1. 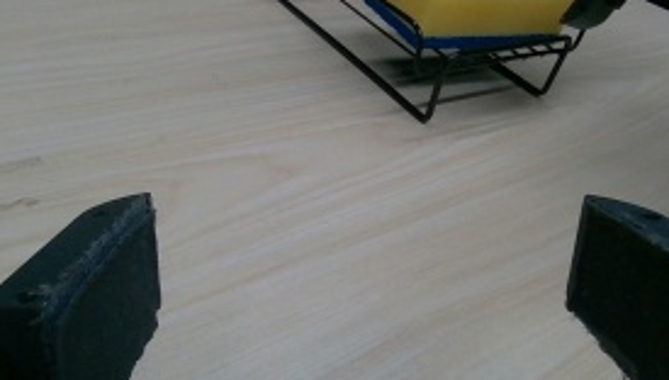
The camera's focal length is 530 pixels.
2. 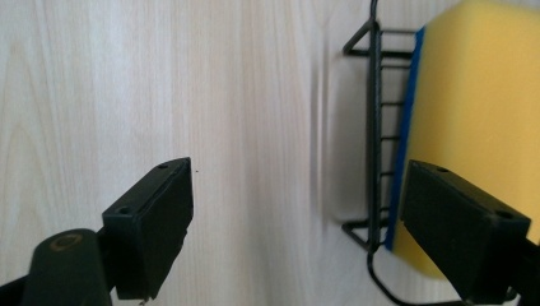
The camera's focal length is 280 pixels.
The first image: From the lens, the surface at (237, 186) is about 9.5 in away.
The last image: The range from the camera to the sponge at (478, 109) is 4.1 in.
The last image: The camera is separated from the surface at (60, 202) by 6.0 in.
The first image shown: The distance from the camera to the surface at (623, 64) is 17.1 in.
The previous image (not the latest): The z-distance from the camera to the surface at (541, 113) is 13.6 in.
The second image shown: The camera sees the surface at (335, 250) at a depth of 6.8 in.
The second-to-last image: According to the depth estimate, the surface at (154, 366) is 6.7 in from the camera.
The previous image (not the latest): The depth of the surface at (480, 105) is 13.4 in.
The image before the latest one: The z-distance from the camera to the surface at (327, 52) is 14.2 in.
